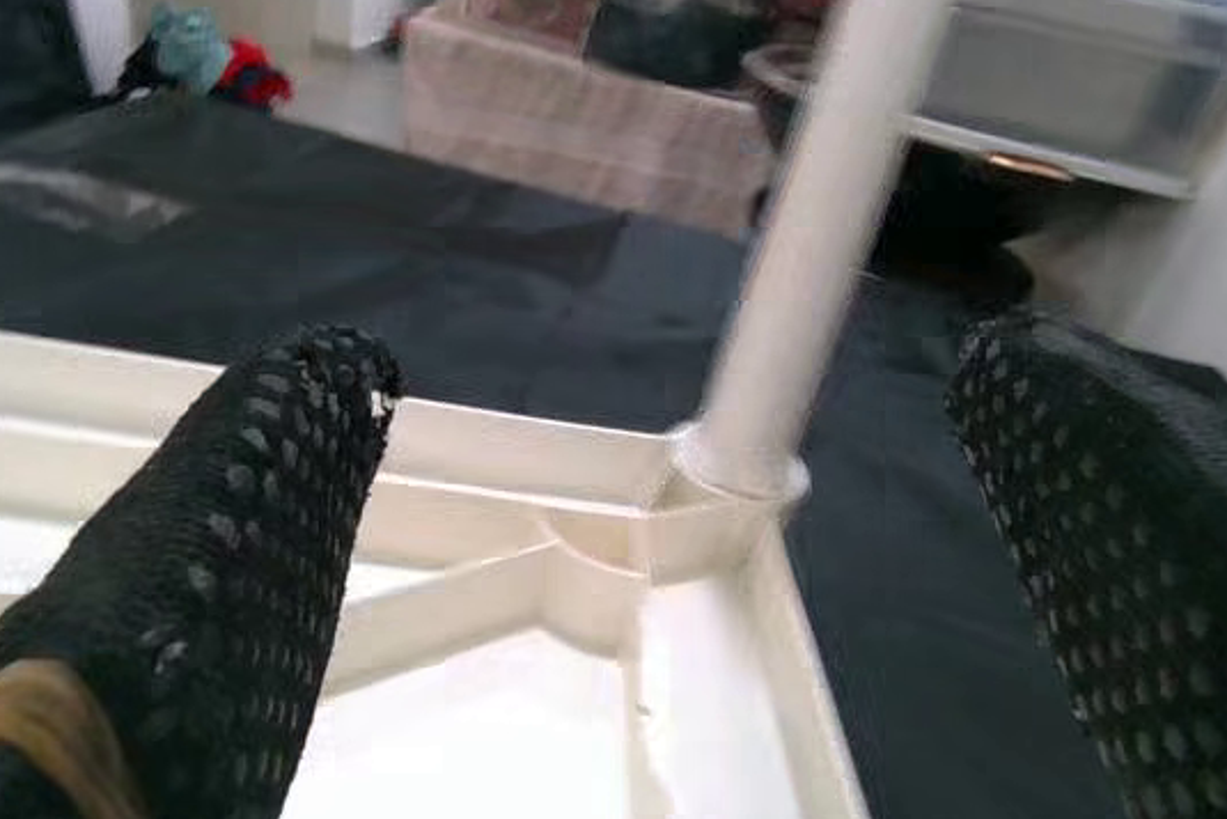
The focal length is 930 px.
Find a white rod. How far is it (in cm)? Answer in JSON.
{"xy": [884, 37], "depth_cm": 27.0}
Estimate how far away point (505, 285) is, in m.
0.524
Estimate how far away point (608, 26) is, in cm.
108.9
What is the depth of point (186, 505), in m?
0.065
